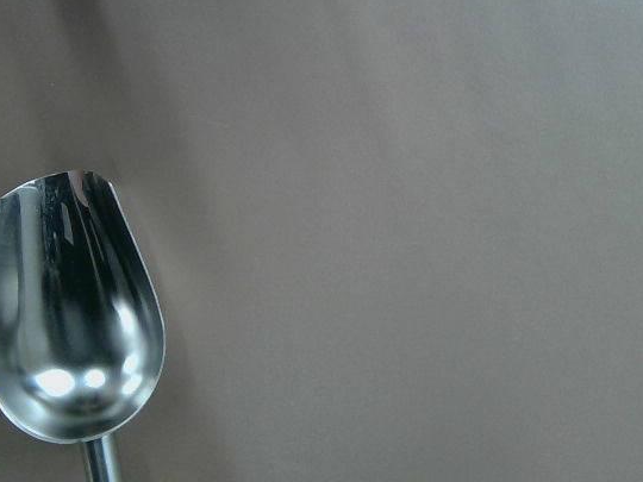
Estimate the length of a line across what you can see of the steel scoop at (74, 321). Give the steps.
Real size: about 14.9 cm
Edges: (74, 171), (74, 443)
Apparent size = 443 - 171 = 272 px
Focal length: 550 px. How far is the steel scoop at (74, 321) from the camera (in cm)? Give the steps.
Depth = focal length * real size / apparent size = 550 * 14.9 / 272 = 30.1 cm
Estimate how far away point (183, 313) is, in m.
0.340
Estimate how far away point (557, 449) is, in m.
0.358
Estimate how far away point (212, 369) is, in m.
0.342
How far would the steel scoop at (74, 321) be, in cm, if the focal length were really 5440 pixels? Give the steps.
Depth = focal length * real size / apparent size = 5440 * 14.9 / 272 = 298.0 cm
